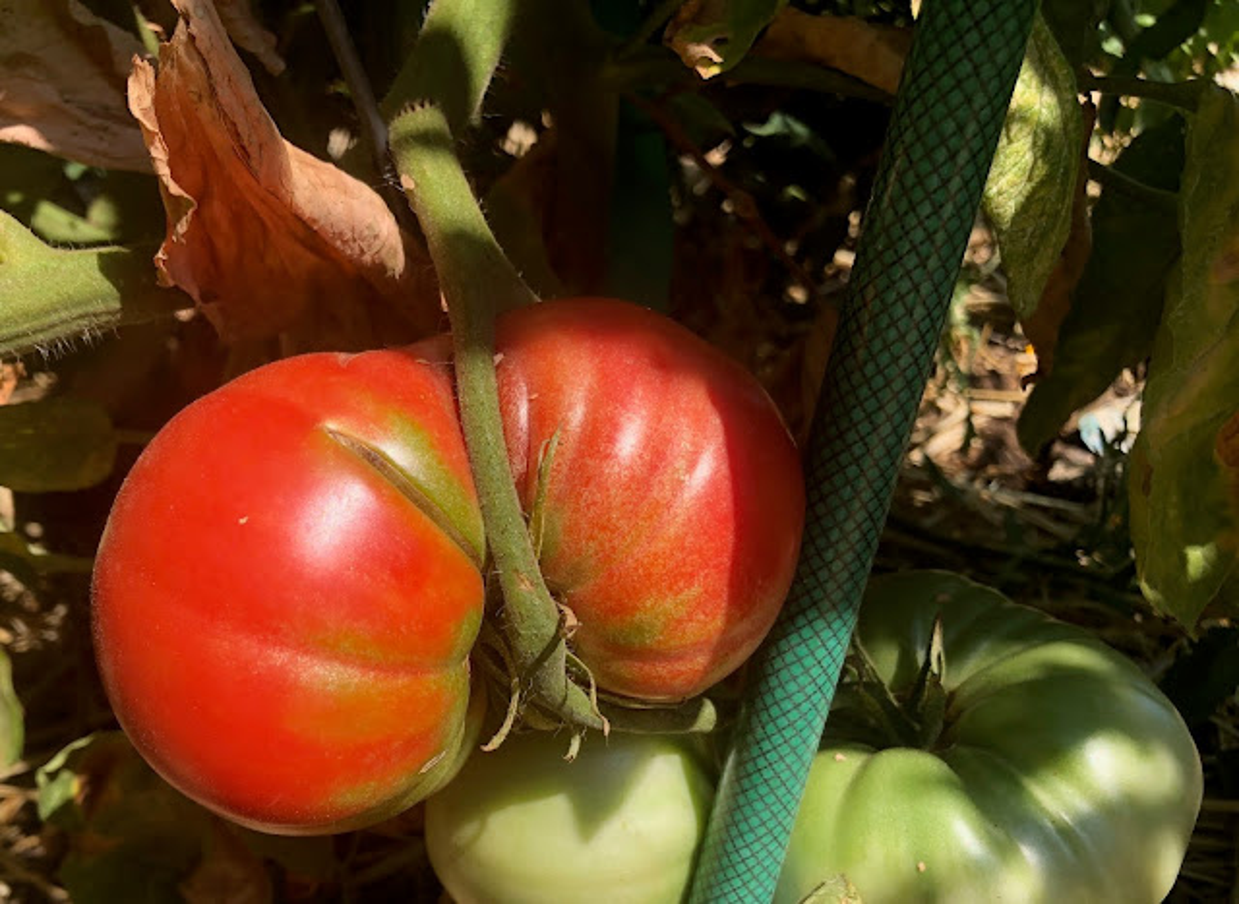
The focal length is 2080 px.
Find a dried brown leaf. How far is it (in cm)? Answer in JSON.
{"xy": [839, 45], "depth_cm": 36.5}
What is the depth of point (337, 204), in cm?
33.2
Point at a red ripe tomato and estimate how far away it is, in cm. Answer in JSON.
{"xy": [384, 556], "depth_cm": 30.7}
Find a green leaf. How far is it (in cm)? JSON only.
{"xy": [1114, 287], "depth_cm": 40.9}
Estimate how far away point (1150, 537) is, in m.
0.35
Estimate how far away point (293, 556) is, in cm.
30.4
